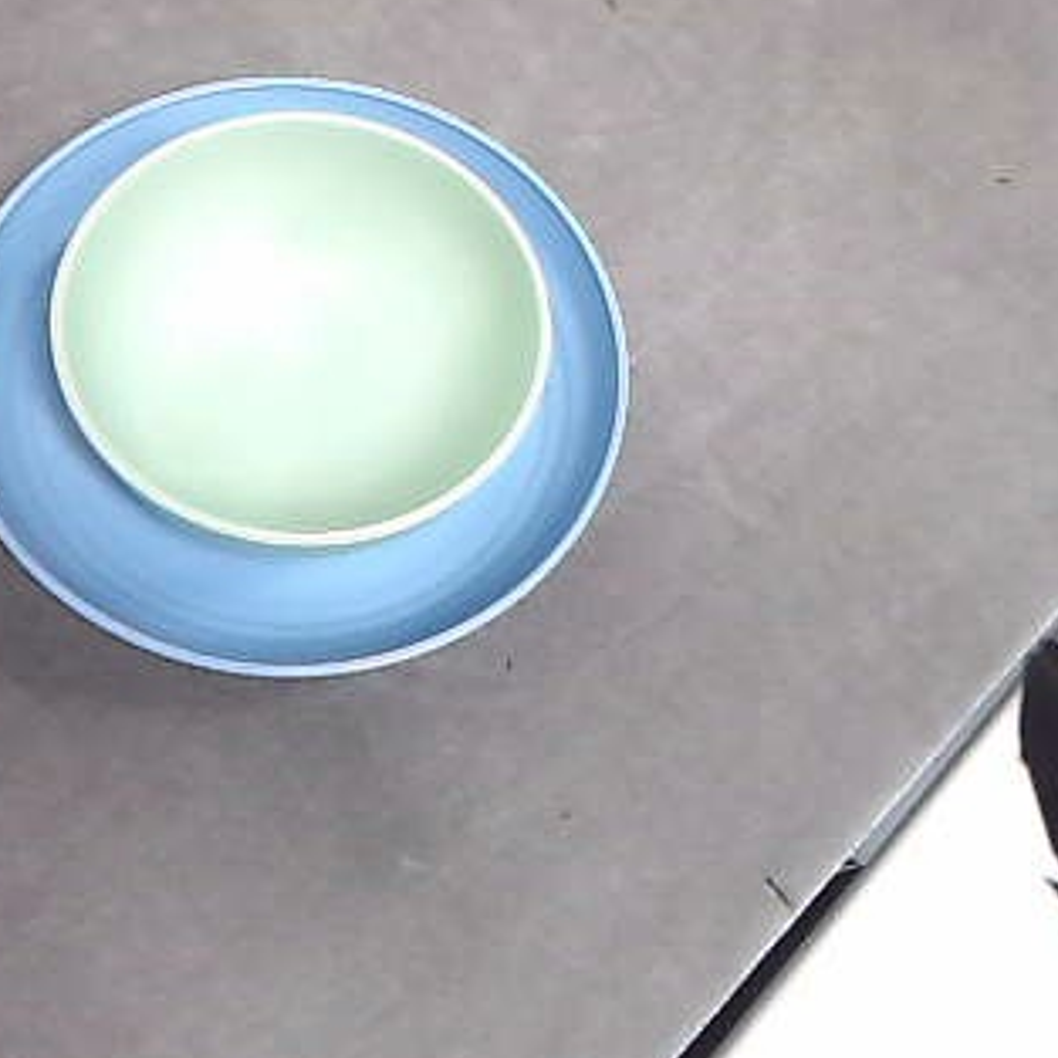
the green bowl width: 14 centimetres.
